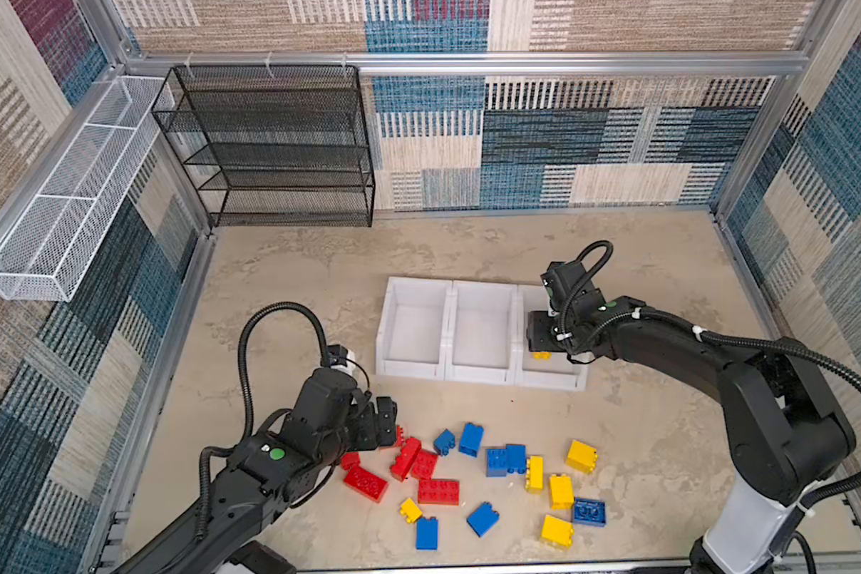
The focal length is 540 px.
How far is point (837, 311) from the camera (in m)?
0.919
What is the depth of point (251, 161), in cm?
114.6
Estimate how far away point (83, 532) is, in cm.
84.7
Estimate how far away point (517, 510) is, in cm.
82.9
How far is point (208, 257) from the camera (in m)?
1.181
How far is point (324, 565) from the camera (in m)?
0.782
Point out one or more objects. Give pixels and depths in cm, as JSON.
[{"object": "small yellow lego brick", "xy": [411, 513], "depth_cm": 81.7}, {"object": "black wire shelf rack", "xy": [258, 145], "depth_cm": 111.3}, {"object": "white wire mesh basket", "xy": [47, 254], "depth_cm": 71.3}]
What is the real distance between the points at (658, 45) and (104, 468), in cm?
119.9
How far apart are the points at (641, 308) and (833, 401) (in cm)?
21.8
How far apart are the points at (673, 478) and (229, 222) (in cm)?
103.1
